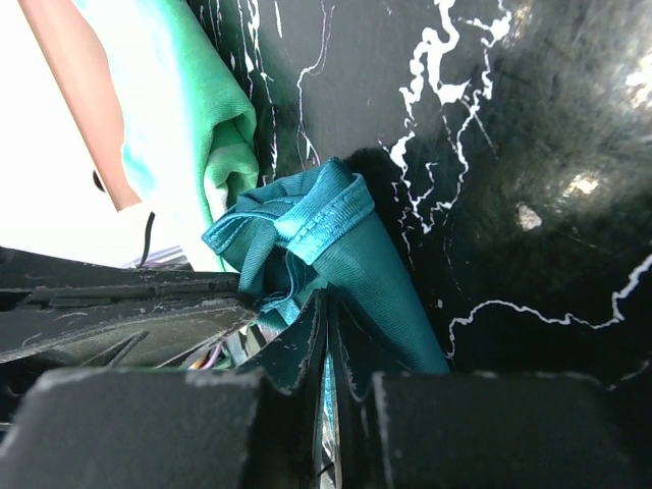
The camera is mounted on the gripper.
### Estimate the camera's range to pixel (546, 306). (in centimeters)
7.5 cm

### please estimate depth for pixel (441, 268)
(in centimeters)
9.9 cm

### Of pixel (263, 305) and pixel (452, 241), is the latter farther from the camera?
no

### Which is closest to the camera between pixel (379, 305) and pixel (527, 186)?
pixel (527, 186)

### How far is pixel (621, 371) from where the picture was taken, in centimeters?
6.6 cm

### If you stretched a string from pixel (441, 268) straight to pixel (263, 305), how long would it be, in centimeters?
6.4 cm

